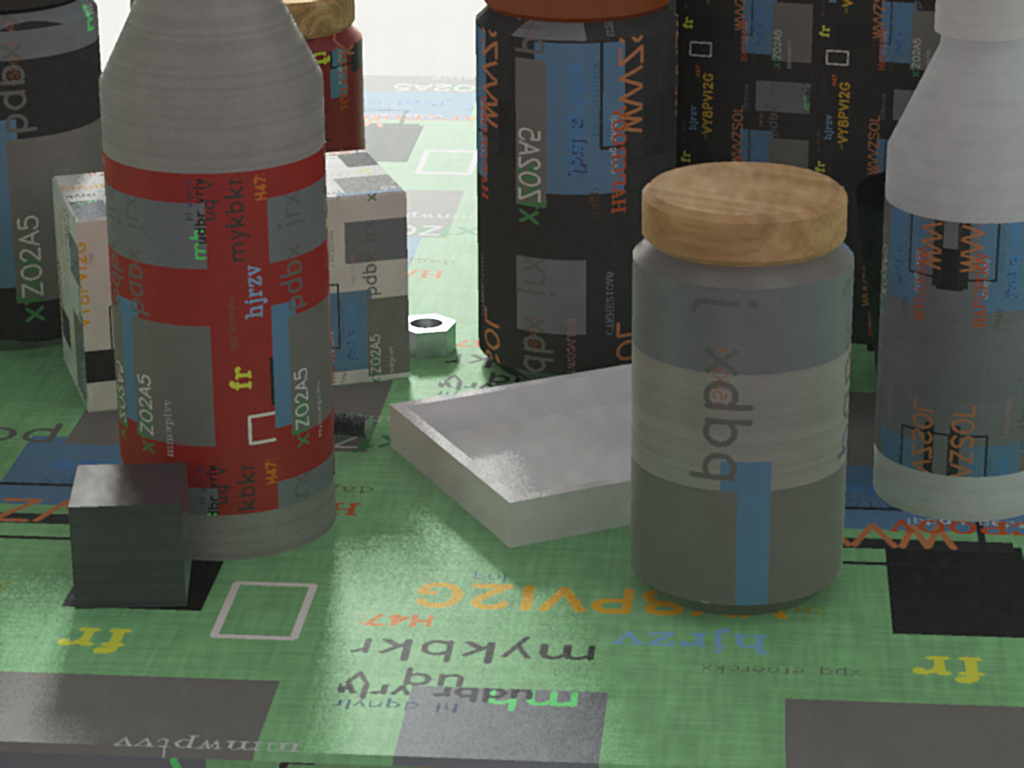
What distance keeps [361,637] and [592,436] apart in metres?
0.17

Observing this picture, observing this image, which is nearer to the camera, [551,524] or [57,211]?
[551,524]

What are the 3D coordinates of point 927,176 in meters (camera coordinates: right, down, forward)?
(0.125, -0.063, 0.842)

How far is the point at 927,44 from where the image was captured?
98.5cm

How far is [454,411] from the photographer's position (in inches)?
36.96

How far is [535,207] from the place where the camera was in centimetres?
96.6

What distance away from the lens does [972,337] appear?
0.85 meters

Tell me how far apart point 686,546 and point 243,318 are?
0.482ft

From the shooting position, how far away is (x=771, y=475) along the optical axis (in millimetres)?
789

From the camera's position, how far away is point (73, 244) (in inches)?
37.67

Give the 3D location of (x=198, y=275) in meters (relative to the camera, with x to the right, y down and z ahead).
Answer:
(-0.092, -0.032, 0.817)

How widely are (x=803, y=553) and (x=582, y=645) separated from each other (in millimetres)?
69

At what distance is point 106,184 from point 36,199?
0.604ft

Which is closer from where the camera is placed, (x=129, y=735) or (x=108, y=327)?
(x=129, y=735)

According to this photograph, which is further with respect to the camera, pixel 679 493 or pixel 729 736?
pixel 679 493

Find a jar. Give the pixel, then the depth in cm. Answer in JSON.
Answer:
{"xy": [740, 386], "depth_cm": 77.9}

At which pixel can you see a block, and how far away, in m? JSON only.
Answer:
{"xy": [130, 535], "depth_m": 0.809}

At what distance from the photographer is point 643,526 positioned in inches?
31.99

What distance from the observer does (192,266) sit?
0.82m
